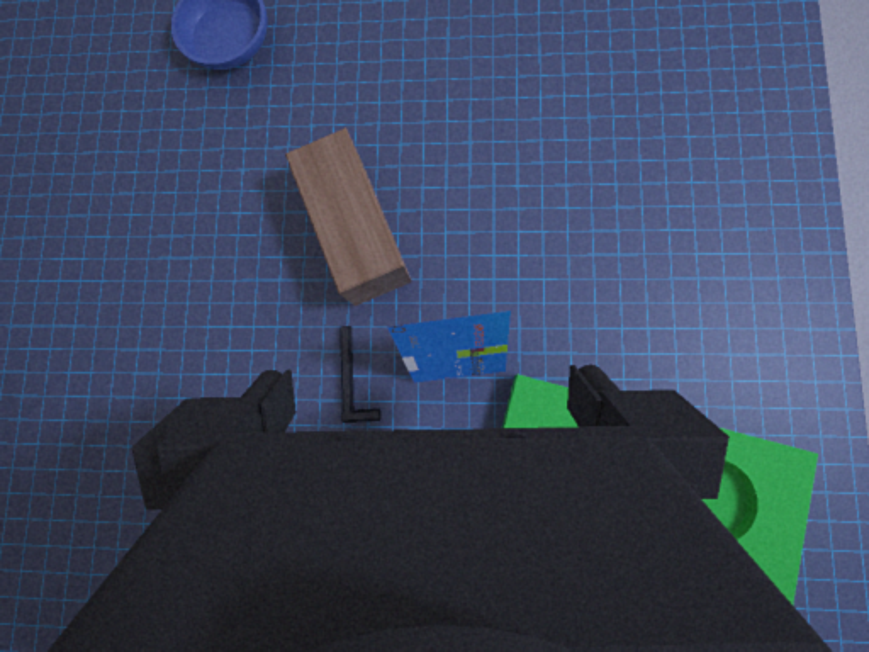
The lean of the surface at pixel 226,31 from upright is 90°.
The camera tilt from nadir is 9°.
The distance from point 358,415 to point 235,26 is 24 cm.
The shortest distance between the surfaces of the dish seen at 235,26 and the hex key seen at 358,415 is 16 cm.
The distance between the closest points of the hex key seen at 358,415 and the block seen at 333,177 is 1 cm.
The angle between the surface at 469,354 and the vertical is 15°.
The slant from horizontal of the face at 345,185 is 0°.
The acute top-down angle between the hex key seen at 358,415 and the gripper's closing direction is 88°.
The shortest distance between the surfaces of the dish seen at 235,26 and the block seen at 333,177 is 8 cm.
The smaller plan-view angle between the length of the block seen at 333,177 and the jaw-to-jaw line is 68°.
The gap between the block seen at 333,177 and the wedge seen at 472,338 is 3 cm.
